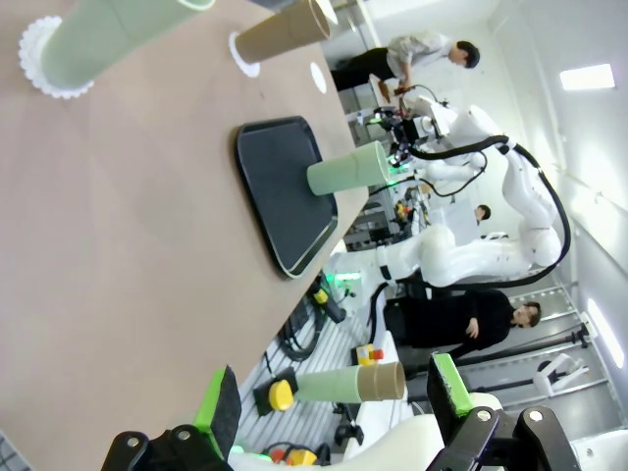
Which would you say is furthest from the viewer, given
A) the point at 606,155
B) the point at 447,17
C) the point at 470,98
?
the point at 470,98

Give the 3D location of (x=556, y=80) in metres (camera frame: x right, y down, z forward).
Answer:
(2.601, -1.709, 2.902)

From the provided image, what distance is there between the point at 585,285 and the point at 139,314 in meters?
4.59

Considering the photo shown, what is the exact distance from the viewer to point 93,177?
287 millimetres

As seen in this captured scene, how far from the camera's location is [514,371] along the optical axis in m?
3.09

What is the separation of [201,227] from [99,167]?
0.15m

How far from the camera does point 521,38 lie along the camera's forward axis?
3273 millimetres

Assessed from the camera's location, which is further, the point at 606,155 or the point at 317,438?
the point at 606,155

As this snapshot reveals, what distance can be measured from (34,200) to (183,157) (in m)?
0.21

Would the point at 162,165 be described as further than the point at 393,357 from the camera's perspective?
No

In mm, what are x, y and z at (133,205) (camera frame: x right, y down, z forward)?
(-179, -36, 328)

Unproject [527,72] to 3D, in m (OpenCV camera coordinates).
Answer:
(2.629, -2.072, 3.476)

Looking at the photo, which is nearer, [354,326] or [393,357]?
[354,326]

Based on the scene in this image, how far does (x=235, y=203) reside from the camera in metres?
0.49

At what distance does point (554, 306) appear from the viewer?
11.722 ft

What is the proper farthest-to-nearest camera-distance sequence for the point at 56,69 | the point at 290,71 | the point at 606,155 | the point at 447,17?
the point at 447,17, the point at 606,155, the point at 290,71, the point at 56,69

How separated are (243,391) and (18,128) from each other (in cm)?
57.5

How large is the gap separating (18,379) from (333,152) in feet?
2.86

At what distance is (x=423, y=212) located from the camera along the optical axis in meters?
2.81

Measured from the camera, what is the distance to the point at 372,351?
1.16 metres

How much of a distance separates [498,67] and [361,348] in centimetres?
463.3

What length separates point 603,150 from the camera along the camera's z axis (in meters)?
2.45

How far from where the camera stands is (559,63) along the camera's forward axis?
2.71m
